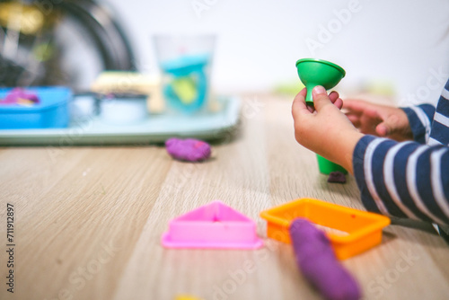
How far does the camera sit from the green plastic funnel in inches?
Answer:
The camera is separated from the green plastic funnel by 20.2 in.
How far does the camera sit from the point at (94, 98) in inches?
Answer:
The camera is separated from the point at (94, 98) by 31.5 in.
How far does the camera sit from the plastic toy mold @ (331, 219) in inches?
Answer:
The camera is separated from the plastic toy mold @ (331, 219) by 19.2 in.
How far does the camera sit from the purple playdough piece @ (188, 149) in inches?
Answer:
The camera is separated from the purple playdough piece @ (188, 149) by 25.0 in.
How far does the camera sit from the pink triangle mold @ (212, 229) in inches?
Answer:
The camera is separated from the pink triangle mold @ (212, 229) by 17.8 in.
How far does the camera sit from the clear drinking glass in inches?
Answer:
The camera is separated from the clear drinking glass by 29.3 in.
Which has more distance from the camera: the point at (45, 144) or the point at (425, 185)?
Answer:
Between the point at (425, 185) and the point at (45, 144), the more distant from the lens is the point at (45, 144).
Estimate depth: the point at (437, 257). In inches, please.
Answer:
Along the camera's viewing axis, the point at (437, 257) is 17.8 in out.
